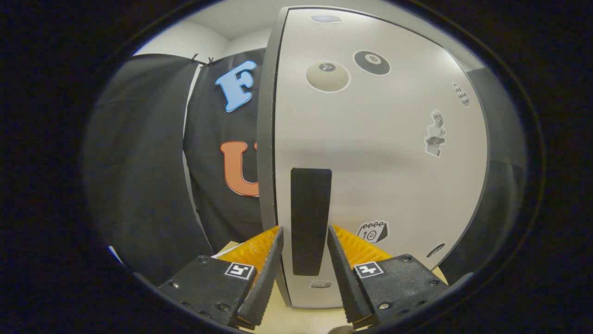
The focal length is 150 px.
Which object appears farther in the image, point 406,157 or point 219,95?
point 219,95

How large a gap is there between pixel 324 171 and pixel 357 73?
121 mm

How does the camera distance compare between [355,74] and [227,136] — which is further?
[227,136]

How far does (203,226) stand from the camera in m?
0.835

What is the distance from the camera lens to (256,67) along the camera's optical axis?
0.693 m

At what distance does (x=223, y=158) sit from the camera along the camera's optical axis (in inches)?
30.98

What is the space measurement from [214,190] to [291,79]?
89.8 centimetres

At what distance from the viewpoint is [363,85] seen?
4.57 inches

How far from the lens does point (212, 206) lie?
81.2 centimetres

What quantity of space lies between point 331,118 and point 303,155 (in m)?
0.046

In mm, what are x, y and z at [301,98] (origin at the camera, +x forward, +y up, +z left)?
(124, 75, -1)

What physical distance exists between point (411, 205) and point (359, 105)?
0.442 ft

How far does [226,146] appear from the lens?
77.9 cm

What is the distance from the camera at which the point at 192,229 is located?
2.534ft

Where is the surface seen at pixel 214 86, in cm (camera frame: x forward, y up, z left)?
(75.3, 66.5, 60.5)

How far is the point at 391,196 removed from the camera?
0.129 meters
